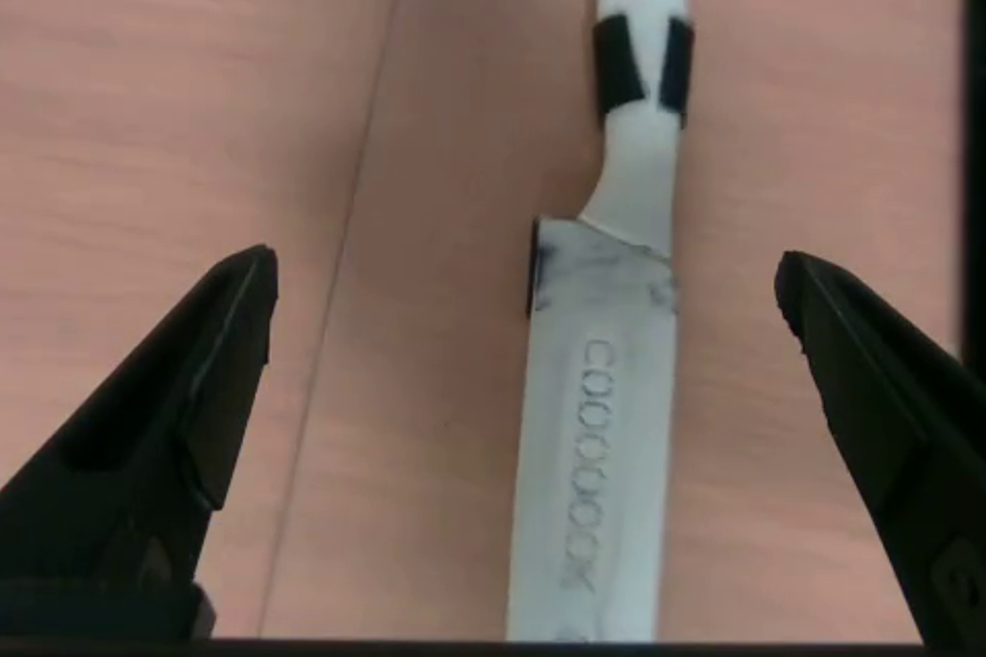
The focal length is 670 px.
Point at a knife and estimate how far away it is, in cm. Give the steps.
Location: (597, 398)
Edge pixels: (533, 273), (674, 283)
Size in pixels = √((674 - 533)² + (283 - 273)²) = 141 px
True size ≈ 4.3 cm
Distance = focal length × true size / size in pixels = 670 × 4.3 / 141 = 20.4 cm
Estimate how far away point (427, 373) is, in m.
0.211
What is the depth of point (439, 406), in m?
0.208
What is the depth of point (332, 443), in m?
0.206
